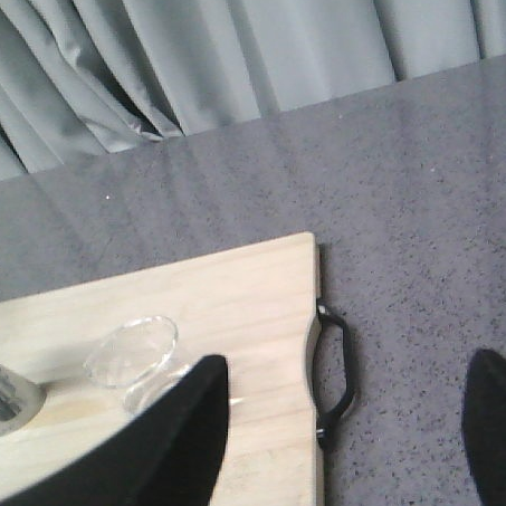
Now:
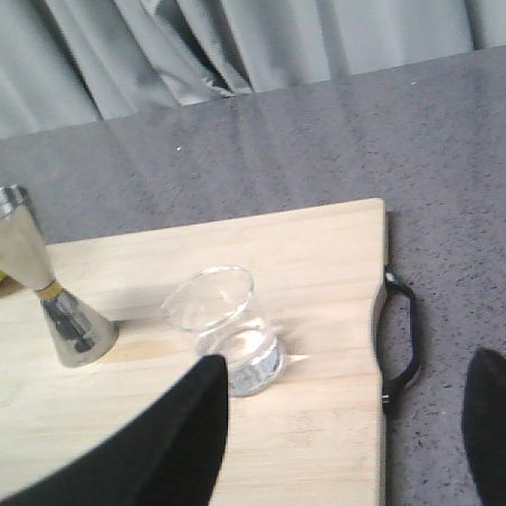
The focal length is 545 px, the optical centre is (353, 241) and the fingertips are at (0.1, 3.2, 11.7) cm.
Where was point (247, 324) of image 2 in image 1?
[177, 373]
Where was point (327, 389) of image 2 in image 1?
[262, 430]
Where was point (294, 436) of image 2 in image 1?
[230, 482]
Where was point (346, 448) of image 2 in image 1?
[283, 488]
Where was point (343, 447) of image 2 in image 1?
[279, 487]
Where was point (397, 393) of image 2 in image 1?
[333, 425]
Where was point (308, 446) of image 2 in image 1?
[245, 490]
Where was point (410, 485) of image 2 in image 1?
out of view
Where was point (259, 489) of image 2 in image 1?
out of view
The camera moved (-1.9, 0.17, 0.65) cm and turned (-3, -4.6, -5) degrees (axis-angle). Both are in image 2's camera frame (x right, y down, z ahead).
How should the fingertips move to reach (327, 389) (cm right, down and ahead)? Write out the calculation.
Match in image 1: (262, 430)
Lens distortion: small
Corrected for the turn = (262, 430) rotated by (3, 4.6, 5) degrees = (293, 390)
Shift in x = 293 - 327 = -34 px
Pixels from centre = 293 - 353 = -60 px
Depth = (focal length · move right - pixels from centre · move ahead) / shift = (545 · (-1.9) - (-60) · 0.65) / (-34) = (-1035.5 - (-39)) / (-34) = -996.5 / (-34) = 29.3 cm
Right of the camera = (x - centre x) · depth / focal length = (327 - 353) · 29.3 / 545 = -1.4 cm
Down from the camera = (y - centre y) · depth / focal length = (389 - 241) · 29.3 / 545 = 8.0 cm
From the fingertips = (right, down, depth) - fingertips = (-1.4, 8.0, 29.3) - (0.1, 3.2, 11.7) = (-1.5, 4.8, 17.6) cm
Would the fingertips close on that exact spot? no
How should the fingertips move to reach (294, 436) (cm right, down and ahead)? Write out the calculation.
Match in image 1: (230, 482)
Lens distortion: small
Corrected for the turn = (230, 482) rotated by (3, 4.6, 5) degrees = (259, 436)
Shift in x = 259 - 294 = -35 px
Pixels from centre = 259 - 353 = -94 px
Depth = (focal length · move right - pixels from centre · move ahead) / shift = (545 · (-1.9) - (-94) · 0.65) / (-35) = (-1035.5 - (-61.1)) / (-35) = -974.4 / (-35) = 27.8 cm
Right of the camera = (x - centre x) · depth / focal length = (294 - 353) · 27.8 / 545 = -3.0 cm
Down from the camera = (y - centre y) · depth / focal length = (436 - 241) · 27.8 / 545 = 9.9 cm
From the fingertips = (right, down, depth) - fingertips = (-3.0, 9.9, 27.8) - (0.1, 3.2, 11.7) = (-3.1, 6.7, 16.1) cm
Would the fingertips close on that exact spot? no
